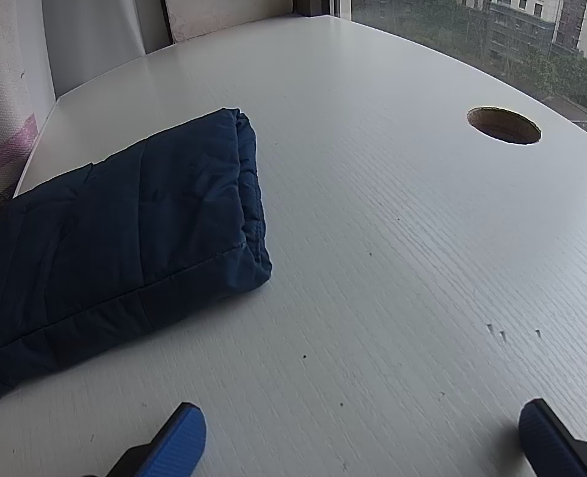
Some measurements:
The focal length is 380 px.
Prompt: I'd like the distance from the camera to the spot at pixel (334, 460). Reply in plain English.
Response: Around 98 millimeters.

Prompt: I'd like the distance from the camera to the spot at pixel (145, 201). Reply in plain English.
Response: Around 158 millimeters.

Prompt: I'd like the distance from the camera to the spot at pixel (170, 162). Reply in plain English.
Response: Around 174 millimeters.

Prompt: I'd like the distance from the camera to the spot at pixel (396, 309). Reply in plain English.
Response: Around 134 millimeters.

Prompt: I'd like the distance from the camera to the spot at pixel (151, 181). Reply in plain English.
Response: Around 167 millimeters.

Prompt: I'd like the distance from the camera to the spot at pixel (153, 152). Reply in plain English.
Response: Around 185 millimeters.

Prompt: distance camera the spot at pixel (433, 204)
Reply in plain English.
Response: The depth is 171 millimeters.

